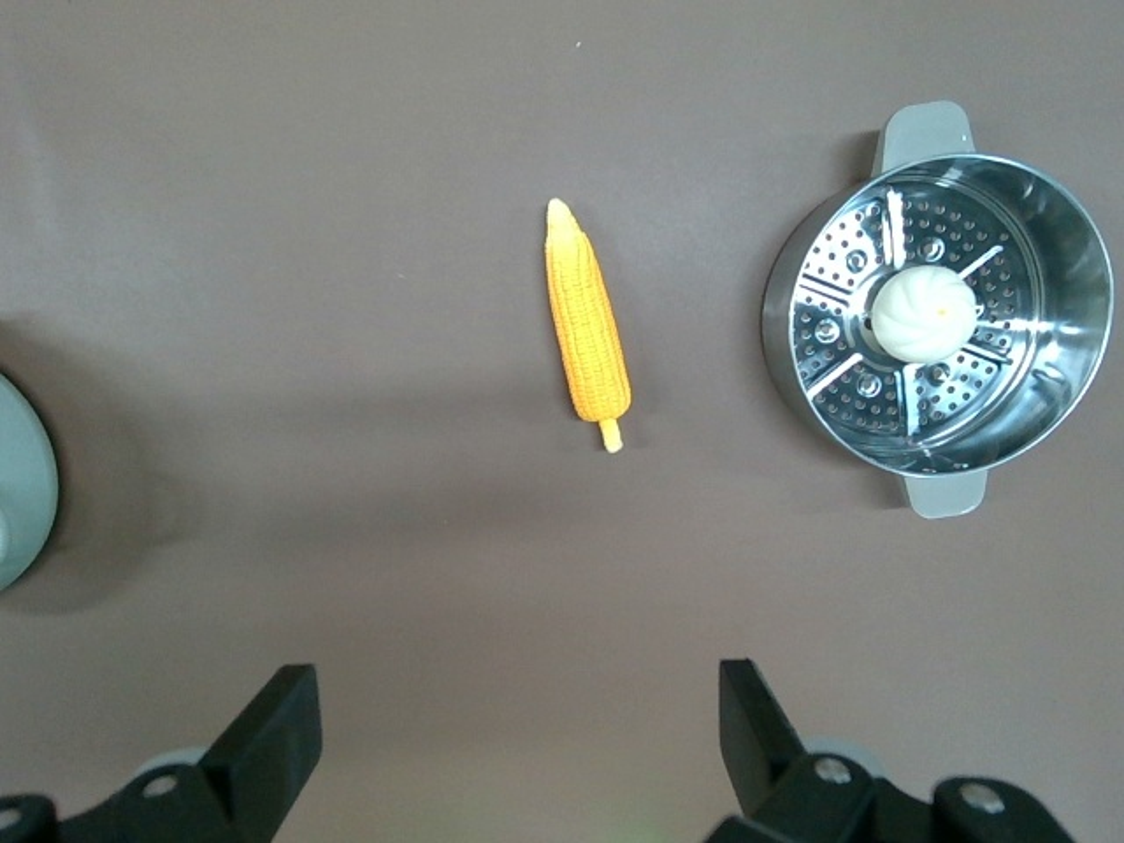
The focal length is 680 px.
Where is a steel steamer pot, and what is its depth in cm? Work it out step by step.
Pixel: (773, 324)
Opposite edges: (818, 204), (1065, 418)
Size in the image = sqrt((1065 - 818)^2 + (418 - 204)^2) = 327 px
True size: about 25.1 cm
Distance from the camera = focal length * true size / size in the image = 680 * 25.1 / 327 = 52.2 cm
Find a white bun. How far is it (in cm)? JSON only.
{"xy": [922, 315], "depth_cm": 53.3}
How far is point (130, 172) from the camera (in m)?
0.56
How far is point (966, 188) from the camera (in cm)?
52.4
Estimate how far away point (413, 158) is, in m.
0.55
